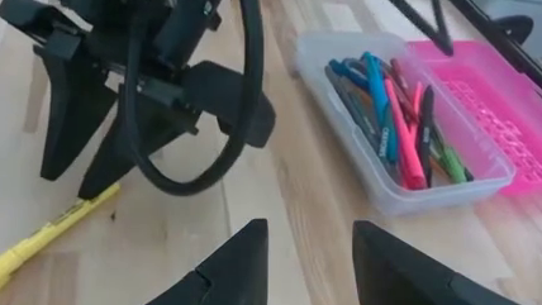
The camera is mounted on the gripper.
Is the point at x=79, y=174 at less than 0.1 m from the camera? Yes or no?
no

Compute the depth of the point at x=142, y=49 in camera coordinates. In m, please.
0.227

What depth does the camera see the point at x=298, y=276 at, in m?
0.272

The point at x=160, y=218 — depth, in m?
0.277

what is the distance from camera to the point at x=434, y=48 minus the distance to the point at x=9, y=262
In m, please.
0.277

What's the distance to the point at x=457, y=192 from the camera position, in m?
0.322

